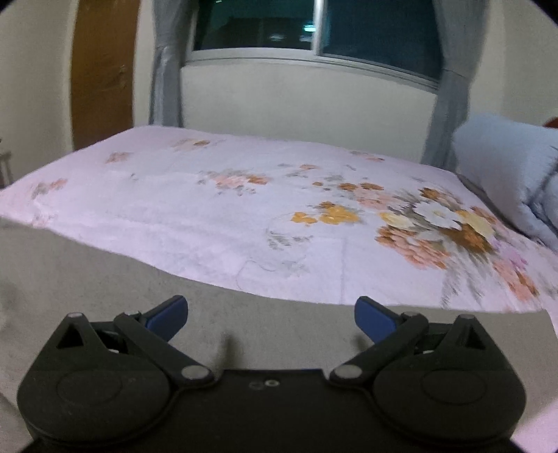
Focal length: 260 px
(1) camera to the spot at pixel [284, 25] distance pls
Measure in centimeters. Just the number.
Solution: 116.0
(2) Estimate how far from the lens the spot at pixel [370, 215] is. Measure in centimeters. Just the number.
Solution: 43.3
(3) What's the distance to the spot at pixel [445, 54] from the camera position (centimeters)? Just the number.
Solution: 93.6
(4) How far does the camera sit from the spot at pixel [484, 233] (centimeters)? Just the number.
Solution: 42.8
(5) From the viewpoint of this shot, is the spot at pixel [119, 358] under 3.9cm away? True or false?
Solution: False.
(6) Based on this photo, what's the distance between the spot at pixel [147, 172] and the spot at pixel [370, 215] (centimeters)? Just the number.
Solution: 50.4
(7) From the camera's point of view, is the spot at pixel [147, 172] or the spot at pixel [230, 108] farther away?
Solution: spot at pixel [230, 108]
